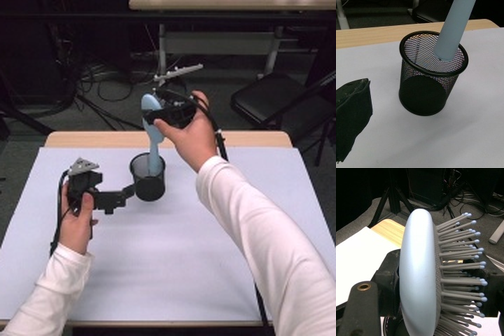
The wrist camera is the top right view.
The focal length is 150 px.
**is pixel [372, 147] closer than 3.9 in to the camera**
No.

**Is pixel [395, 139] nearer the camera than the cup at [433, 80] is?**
No.

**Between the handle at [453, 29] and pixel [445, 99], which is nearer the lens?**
The handle at [453, 29] is the nearer one.

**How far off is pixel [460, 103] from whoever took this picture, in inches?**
Close to 10.6 in.

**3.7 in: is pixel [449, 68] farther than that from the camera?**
Yes.

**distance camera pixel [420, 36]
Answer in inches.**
8.8 in from the camera.

